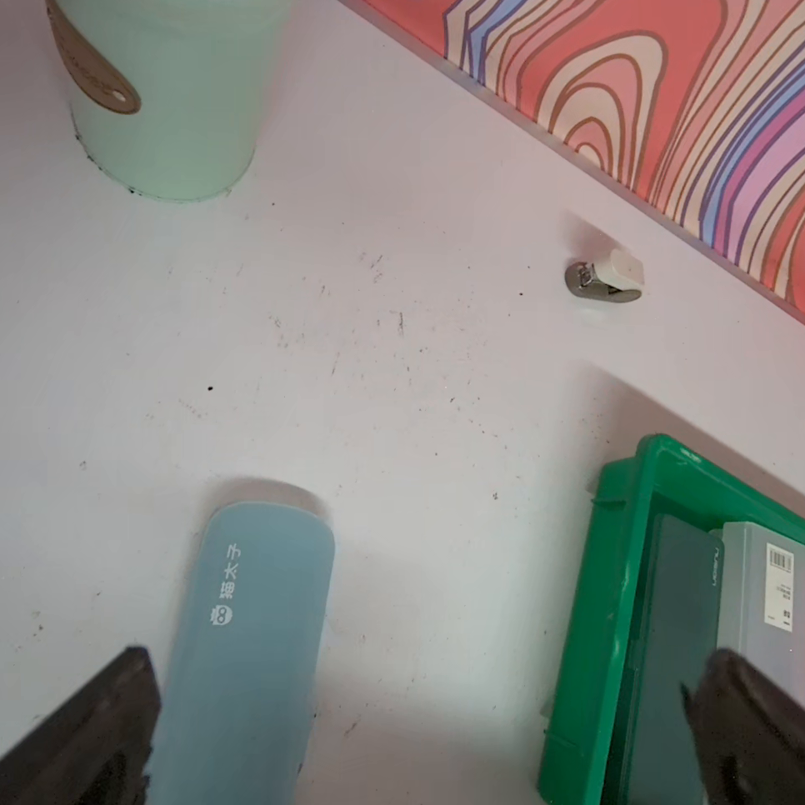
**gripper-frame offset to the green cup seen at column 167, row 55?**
left by 10.8 centimetres, up by 9.1 centimetres, forward by 20.5 centimetres

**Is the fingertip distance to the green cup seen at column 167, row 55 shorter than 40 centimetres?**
yep

